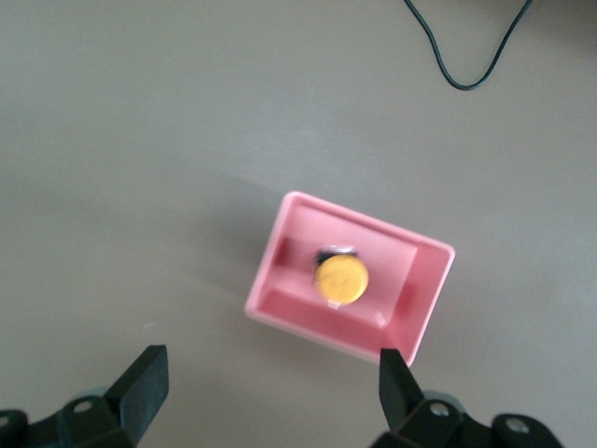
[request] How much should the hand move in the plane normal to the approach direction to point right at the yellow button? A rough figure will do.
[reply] 2 in right; 0 in up
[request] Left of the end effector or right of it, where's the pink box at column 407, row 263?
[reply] right
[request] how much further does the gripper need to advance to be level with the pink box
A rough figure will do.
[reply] 8 in
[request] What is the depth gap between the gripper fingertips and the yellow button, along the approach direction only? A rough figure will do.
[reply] 5 in
